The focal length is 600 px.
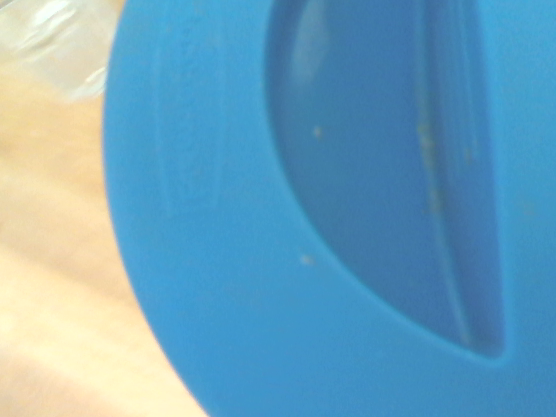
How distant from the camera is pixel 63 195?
1.271 feet

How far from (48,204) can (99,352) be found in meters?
0.098

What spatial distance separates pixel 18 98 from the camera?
15.63 inches

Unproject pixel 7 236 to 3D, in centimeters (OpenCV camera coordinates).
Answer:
(-17.0, 1.8, 38.7)

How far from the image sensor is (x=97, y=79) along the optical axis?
395 millimetres

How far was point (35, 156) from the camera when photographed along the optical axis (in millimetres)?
392

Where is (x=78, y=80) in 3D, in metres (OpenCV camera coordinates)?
(-0.128, -0.082, 0.396)

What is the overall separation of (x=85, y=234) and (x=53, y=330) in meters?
0.062

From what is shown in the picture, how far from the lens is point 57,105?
0.395 m

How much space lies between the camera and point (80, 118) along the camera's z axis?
0.393m

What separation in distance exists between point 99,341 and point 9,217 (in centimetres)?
9.7

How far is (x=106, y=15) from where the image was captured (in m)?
0.399

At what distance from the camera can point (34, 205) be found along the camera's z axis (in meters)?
0.388

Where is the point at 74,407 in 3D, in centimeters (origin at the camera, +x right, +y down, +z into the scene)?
(-12.3, 12.0, 37.1)

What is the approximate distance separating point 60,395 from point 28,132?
16.6 centimetres

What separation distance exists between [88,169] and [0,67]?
0.090m

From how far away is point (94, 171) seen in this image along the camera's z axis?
0.388 metres

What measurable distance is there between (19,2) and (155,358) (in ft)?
0.808
